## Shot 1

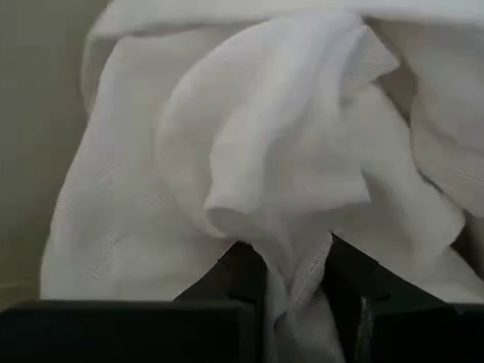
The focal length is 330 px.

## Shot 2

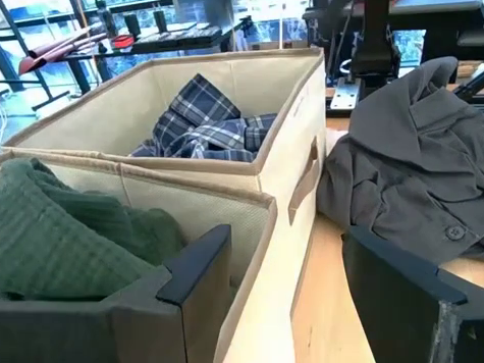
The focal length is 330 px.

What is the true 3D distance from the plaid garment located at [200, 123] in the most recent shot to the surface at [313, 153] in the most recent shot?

A string stretched from the plaid garment located at [200, 123] in the most recent shot to the surface at [313, 153] in the most recent shot would measure 15.0 centimetres.

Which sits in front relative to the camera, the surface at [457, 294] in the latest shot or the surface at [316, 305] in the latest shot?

Of the surface at [457, 294] in the latest shot and the surface at [316, 305] in the latest shot, the shallower in depth is the surface at [457, 294] in the latest shot.

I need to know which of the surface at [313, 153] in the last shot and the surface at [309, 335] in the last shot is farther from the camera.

Of the pair the surface at [313, 153] in the last shot and the surface at [309, 335] in the last shot, the one farther out is the surface at [313, 153] in the last shot.

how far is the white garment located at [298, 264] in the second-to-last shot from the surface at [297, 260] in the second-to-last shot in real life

The direct distance between the surface at [297, 260] in the second-to-last shot and the white garment located at [298, 264] in the second-to-last shot works out to 0.1 centimetres.

